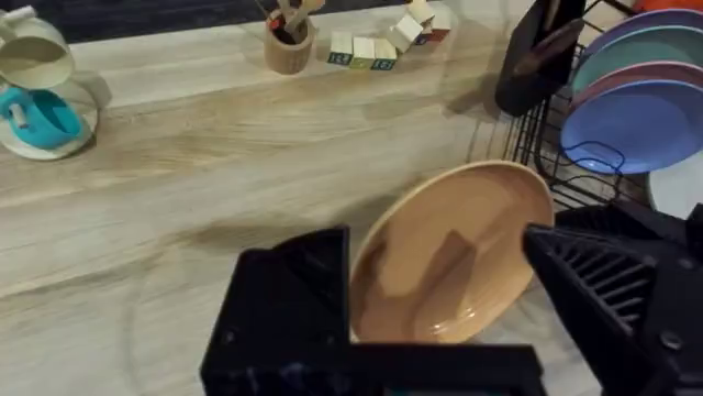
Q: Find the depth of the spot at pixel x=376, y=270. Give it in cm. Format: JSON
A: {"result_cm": 28.5}
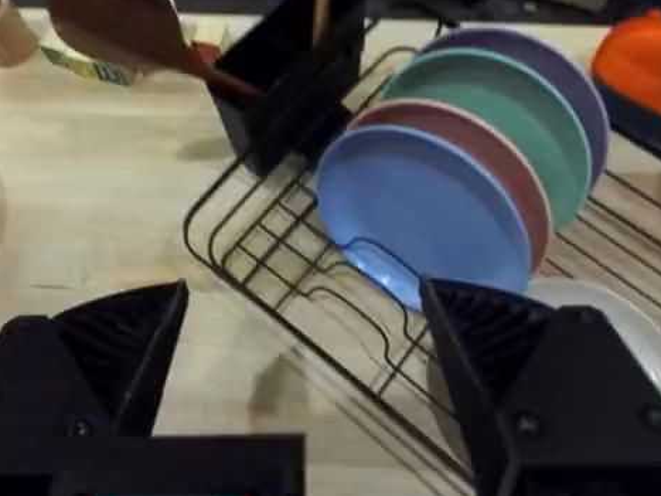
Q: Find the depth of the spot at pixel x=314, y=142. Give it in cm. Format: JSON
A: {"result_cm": 47.9}
